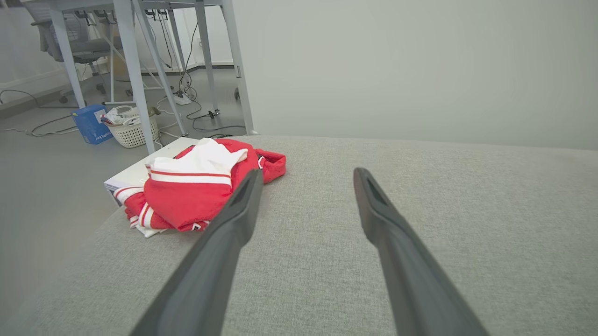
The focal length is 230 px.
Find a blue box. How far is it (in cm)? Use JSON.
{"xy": [94, 131], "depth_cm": 125.0}
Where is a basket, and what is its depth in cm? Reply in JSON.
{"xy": [127, 132], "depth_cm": 117.5}
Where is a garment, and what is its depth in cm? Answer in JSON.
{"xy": [192, 183], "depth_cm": 27.3}
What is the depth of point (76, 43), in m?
1.750
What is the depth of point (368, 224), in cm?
8.4
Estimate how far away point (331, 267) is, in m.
0.219
